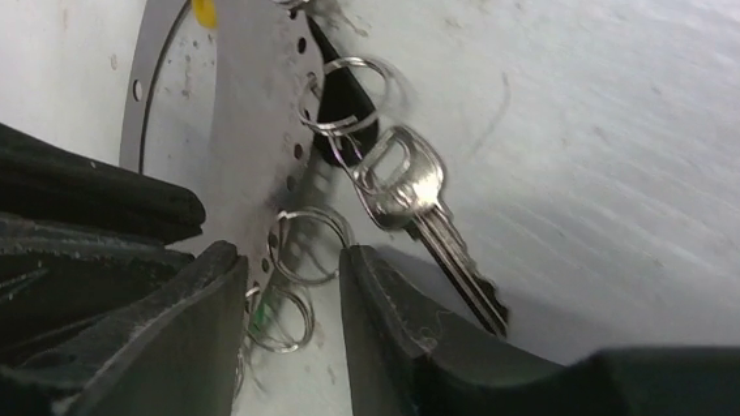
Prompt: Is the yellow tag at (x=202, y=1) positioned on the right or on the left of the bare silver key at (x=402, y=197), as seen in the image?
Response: left

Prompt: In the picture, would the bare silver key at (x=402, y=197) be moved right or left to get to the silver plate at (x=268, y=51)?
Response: left

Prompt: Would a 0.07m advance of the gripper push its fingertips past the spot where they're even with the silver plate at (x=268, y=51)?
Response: Yep

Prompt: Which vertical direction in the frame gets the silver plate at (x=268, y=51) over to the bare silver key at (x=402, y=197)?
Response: down

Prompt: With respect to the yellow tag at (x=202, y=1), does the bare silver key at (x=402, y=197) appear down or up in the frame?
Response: down

